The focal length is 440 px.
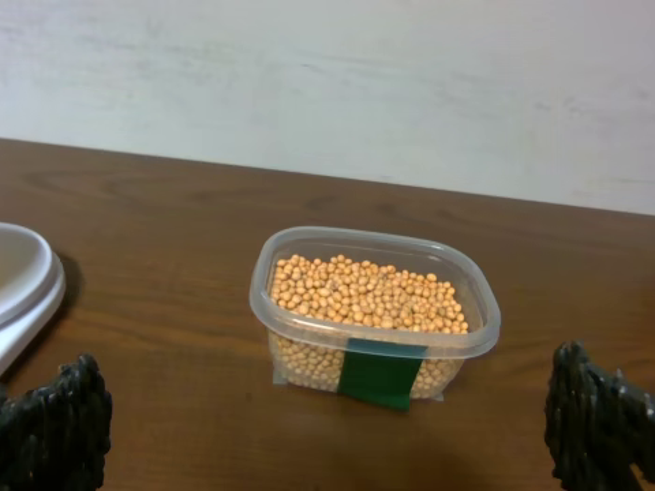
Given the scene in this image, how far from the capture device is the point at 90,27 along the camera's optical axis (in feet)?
1.695

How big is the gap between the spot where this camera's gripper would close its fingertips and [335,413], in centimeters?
20.8

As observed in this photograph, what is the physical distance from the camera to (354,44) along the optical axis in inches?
21.35

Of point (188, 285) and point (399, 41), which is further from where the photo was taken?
point (399, 41)

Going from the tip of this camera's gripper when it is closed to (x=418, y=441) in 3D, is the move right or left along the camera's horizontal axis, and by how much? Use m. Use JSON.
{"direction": "right", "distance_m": 0.060}

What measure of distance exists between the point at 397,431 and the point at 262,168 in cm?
43.0

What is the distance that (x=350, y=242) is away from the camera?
34.5 cm

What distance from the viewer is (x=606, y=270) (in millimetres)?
509

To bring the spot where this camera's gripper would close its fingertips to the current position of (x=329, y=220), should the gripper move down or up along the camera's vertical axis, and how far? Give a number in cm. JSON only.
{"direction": "up", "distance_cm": 6.4}

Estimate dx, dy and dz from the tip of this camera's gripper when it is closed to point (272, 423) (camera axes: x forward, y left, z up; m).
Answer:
(0.181, 0.032, -0.077)

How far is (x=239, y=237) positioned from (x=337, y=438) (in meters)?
0.243

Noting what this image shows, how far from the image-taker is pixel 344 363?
10.64 inches

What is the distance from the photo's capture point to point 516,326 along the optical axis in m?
0.398

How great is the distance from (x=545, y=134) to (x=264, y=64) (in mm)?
390

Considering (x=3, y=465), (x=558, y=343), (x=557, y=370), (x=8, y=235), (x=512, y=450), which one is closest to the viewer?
(x=3, y=465)

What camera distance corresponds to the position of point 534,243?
54.1 cm

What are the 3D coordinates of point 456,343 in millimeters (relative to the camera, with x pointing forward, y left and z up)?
(258, -74, -56)

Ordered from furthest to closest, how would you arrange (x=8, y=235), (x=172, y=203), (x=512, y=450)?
(x=172, y=203), (x=8, y=235), (x=512, y=450)

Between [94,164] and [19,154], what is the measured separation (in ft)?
0.337

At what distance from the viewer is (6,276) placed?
29.8 centimetres

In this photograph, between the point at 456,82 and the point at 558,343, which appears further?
the point at 456,82

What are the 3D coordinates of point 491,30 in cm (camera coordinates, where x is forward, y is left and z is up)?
(54.1, -20.1, 26.3)

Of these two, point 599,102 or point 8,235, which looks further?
point 599,102

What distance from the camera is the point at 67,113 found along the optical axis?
1.865 feet

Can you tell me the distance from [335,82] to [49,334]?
1.402 feet

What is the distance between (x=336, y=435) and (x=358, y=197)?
35.5 centimetres

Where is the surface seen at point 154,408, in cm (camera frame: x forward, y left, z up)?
(27.5, 10.9, -10.2)
